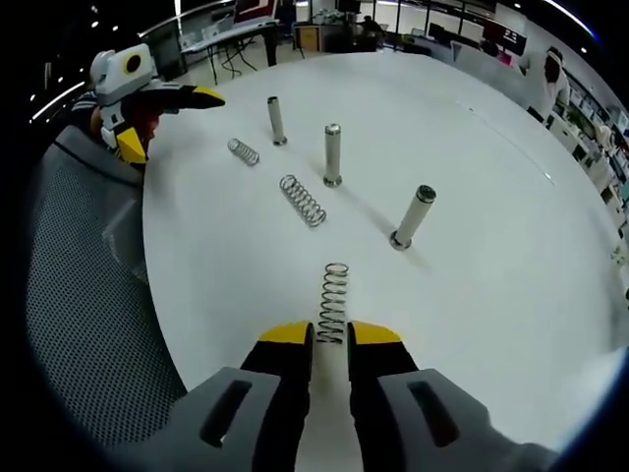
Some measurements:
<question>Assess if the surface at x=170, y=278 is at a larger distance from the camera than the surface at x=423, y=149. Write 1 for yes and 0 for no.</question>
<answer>0</answer>
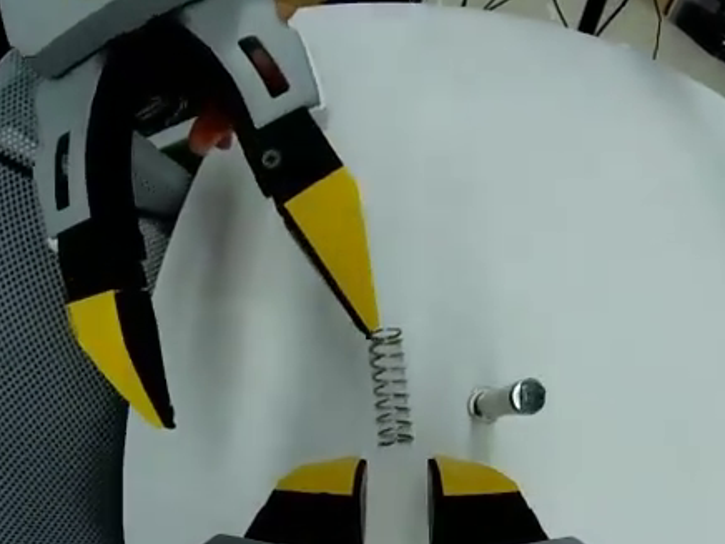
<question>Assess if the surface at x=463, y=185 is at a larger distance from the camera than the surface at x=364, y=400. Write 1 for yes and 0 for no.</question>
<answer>1</answer>
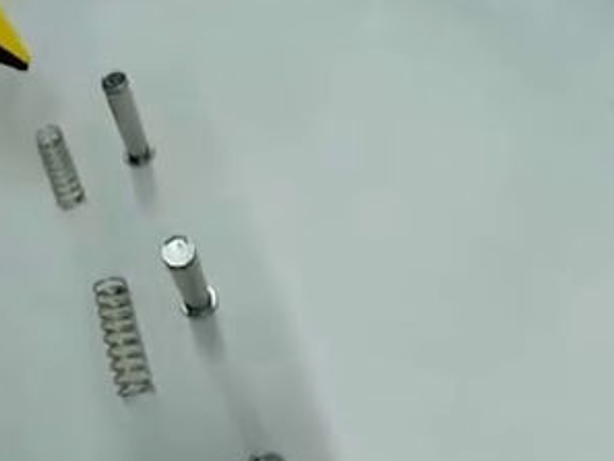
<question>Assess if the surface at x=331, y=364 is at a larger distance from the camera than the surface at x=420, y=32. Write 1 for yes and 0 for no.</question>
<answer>0</answer>
